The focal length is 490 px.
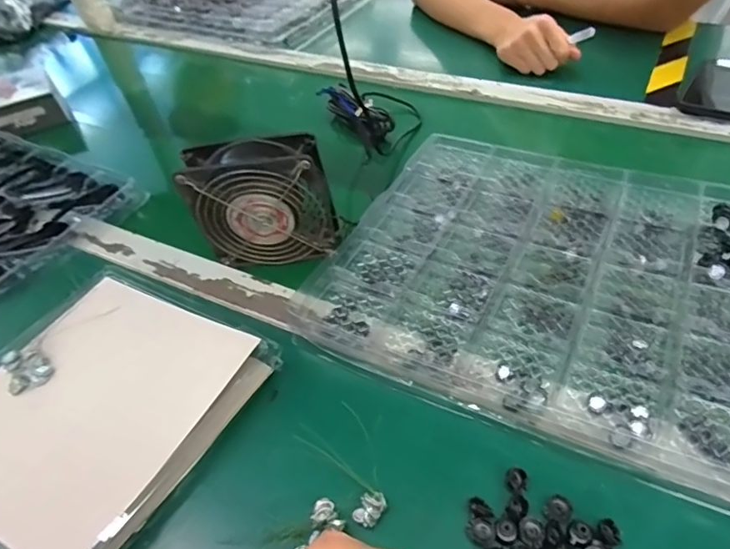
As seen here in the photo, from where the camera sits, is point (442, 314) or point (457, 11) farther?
point (457, 11)

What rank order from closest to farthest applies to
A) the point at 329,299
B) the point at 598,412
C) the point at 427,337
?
1. the point at 598,412
2. the point at 427,337
3. the point at 329,299

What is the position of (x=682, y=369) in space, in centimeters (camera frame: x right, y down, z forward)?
(23.1, 6.9, 33.5)

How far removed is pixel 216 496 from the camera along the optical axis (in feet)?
1.144

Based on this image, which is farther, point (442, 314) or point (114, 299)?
point (114, 299)

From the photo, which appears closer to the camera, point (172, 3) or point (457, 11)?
point (457, 11)

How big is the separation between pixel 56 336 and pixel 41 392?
0.053 meters

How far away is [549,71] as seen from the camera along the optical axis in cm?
71.0

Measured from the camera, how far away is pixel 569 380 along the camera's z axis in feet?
1.127

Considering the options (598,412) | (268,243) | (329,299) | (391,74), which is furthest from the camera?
(391,74)

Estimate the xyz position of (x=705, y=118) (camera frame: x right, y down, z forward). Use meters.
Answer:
(0.422, -0.193, 0.583)

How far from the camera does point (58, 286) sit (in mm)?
503

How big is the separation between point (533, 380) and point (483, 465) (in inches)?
2.85

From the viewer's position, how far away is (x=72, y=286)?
0.499 m

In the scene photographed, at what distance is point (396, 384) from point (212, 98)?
1.312m

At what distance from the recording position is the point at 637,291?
400 mm

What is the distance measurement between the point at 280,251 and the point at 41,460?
0.253m

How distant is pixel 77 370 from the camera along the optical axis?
426mm

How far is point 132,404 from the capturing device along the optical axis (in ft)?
1.372

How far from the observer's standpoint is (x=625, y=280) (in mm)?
411

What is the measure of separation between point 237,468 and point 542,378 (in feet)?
0.755

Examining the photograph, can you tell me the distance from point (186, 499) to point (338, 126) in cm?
54.2

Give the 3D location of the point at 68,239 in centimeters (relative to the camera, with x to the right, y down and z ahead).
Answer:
(-31.2, -3.5, 56.4)
